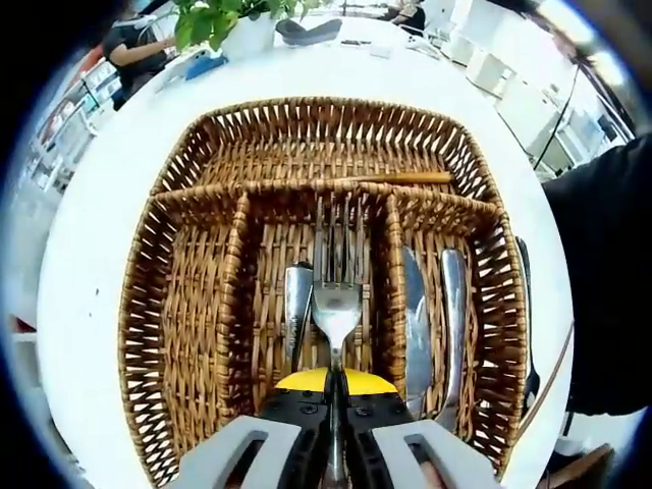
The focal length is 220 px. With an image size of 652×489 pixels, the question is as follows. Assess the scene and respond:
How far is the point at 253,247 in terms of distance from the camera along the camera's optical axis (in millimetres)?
132

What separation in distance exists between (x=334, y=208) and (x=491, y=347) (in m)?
0.14

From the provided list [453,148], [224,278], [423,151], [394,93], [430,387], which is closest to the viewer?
[224,278]

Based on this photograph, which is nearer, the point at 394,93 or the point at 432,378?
the point at 432,378

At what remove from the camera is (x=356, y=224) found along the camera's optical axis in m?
0.13

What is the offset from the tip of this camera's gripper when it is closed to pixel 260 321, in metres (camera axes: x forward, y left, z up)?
(0.003, 0.047, 0.014)

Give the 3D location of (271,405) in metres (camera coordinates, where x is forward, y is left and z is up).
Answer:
(0.066, 0.025, -0.054)

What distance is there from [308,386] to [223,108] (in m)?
0.22

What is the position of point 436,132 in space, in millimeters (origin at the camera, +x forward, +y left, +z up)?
(157, -92, 122)

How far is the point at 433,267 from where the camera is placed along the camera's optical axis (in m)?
0.14

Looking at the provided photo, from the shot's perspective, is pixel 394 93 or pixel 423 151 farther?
pixel 394 93

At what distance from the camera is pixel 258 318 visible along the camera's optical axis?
127 mm

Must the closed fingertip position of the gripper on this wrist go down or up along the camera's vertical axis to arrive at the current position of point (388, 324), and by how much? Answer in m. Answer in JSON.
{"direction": "up", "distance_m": 0.020}

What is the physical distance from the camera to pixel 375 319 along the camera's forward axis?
0.430 feet

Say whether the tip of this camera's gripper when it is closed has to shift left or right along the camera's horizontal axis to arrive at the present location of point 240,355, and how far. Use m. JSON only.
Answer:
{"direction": "left", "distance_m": 0.054}

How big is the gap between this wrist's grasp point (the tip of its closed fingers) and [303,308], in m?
0.03

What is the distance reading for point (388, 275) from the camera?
4.16 inches

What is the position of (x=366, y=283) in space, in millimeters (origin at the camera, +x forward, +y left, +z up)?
(137, -18, -13)

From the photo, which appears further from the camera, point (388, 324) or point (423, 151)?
point (423, 151)

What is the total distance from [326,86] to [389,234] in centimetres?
27.0

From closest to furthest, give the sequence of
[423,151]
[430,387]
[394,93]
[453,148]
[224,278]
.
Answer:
[224,278] < [430,387] < [453,148] < [423,151] < [394,93]

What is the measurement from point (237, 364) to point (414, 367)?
10.7 centimetres

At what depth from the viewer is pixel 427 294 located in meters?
0.14

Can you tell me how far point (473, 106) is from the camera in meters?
0.25

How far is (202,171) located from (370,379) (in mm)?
215

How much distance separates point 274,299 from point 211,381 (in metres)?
0.08

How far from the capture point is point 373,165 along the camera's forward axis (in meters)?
0.17
